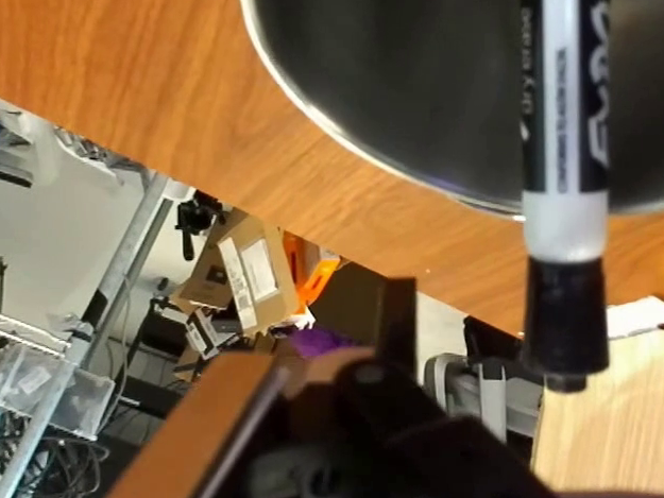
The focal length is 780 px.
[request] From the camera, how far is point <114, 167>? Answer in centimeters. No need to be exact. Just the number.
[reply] 173
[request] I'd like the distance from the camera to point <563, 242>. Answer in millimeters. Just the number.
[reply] 138
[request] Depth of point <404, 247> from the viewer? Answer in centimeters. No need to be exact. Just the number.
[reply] 39
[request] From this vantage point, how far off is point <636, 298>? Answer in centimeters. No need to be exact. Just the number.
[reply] 35
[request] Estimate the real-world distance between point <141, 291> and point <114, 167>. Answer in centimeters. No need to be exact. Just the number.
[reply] 144
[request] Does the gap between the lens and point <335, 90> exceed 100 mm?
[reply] yes
